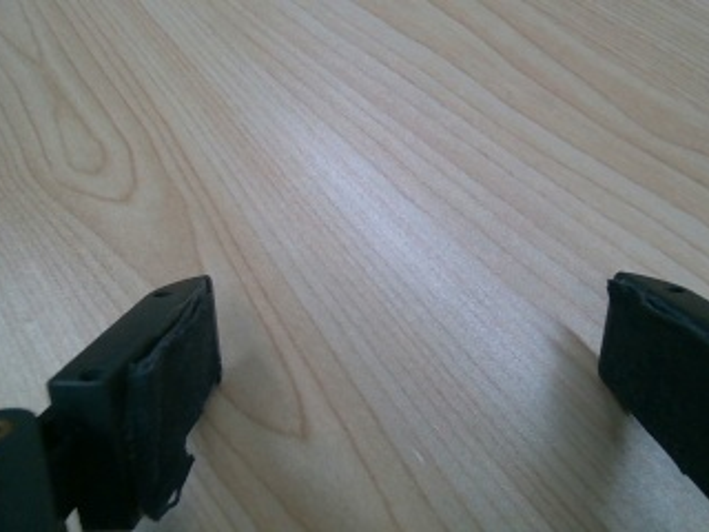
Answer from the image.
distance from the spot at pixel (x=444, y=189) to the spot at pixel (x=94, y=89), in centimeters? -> 11
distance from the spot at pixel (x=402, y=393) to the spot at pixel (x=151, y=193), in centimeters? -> 8
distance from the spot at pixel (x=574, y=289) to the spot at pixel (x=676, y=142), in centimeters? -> 6
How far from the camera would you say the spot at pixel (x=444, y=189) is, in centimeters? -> 12
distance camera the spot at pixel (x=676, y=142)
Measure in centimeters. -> 13
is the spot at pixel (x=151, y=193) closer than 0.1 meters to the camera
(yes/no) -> No.
